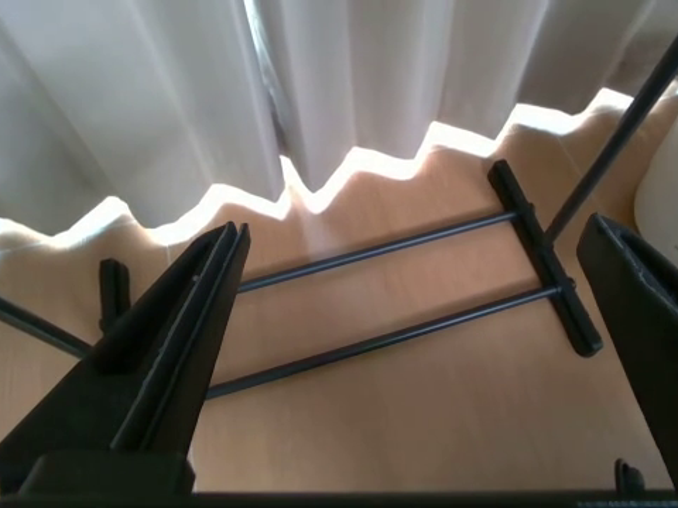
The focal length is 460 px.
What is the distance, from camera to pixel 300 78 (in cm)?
66.5

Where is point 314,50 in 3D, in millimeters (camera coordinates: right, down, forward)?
(-33, -287, 652)

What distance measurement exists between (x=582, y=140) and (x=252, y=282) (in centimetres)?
75.8

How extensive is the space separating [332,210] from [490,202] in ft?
1.03

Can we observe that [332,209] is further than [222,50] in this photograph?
Yes

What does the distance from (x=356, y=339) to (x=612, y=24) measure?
704mm

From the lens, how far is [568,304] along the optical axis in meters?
0.76

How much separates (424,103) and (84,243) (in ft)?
2.24

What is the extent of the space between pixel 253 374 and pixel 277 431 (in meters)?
0.10

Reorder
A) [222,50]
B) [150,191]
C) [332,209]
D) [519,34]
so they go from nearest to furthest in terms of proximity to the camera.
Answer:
[222,50]
[519,34]
[150,191]
[332,209]

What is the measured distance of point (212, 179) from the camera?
0.89 m

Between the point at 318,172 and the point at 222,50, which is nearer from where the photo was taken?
the point at 222,50

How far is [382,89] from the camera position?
76.5cm

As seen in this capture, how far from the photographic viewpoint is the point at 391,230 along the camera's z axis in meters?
0.88

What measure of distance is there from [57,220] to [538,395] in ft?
2.90

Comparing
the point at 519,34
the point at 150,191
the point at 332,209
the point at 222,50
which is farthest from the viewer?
the point at 332,209

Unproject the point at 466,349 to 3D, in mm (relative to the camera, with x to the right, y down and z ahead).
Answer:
(216, 160, 763)

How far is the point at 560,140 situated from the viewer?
0.97 meters

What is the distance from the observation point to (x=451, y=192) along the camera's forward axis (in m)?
0.92

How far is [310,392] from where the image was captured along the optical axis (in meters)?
0.75

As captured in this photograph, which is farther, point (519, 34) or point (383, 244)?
point (383, 244)

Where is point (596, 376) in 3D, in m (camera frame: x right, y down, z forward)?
(0.425, 0.202, 0.725)

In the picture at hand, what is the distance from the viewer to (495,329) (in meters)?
0.77
